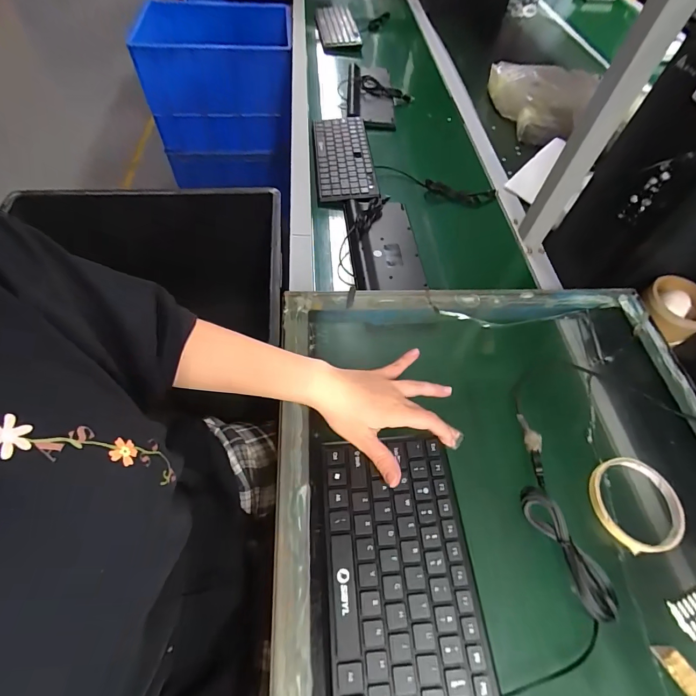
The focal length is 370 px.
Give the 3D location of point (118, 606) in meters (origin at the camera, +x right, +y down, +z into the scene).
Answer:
(-0.124, 0.140, 0.204)

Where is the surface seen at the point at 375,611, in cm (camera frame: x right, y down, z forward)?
(2.2, 20.9, 29.9)

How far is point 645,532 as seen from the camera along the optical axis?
366mm

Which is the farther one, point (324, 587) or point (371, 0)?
point (371, 0)

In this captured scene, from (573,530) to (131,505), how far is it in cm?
39.0

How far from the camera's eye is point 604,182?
0.596 metres

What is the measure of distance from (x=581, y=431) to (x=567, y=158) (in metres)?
0.467

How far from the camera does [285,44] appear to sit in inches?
42.74

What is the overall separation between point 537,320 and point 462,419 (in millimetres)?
179

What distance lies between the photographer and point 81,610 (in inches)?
7.24

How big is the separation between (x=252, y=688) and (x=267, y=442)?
0.928 feet

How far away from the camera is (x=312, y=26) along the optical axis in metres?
1.247

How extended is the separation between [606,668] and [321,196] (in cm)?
76.5

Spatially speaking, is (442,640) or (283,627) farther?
(283,627)

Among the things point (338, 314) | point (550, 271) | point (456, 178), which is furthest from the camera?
point (456, 178)

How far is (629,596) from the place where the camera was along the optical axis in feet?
1.100

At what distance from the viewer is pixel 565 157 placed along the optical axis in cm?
61.8

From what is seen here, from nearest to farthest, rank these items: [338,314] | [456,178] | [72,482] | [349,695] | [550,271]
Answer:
[72,482] → [349,695] → [338,314] → [550,271] → [456,178]

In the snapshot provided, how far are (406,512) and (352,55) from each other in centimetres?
130.0

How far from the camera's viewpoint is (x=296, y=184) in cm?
142.1

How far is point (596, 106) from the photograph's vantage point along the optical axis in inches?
21.15

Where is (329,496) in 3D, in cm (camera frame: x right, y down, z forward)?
(-1.6, 13.6, 34.3)

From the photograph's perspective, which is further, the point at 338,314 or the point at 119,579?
the point at 338,314
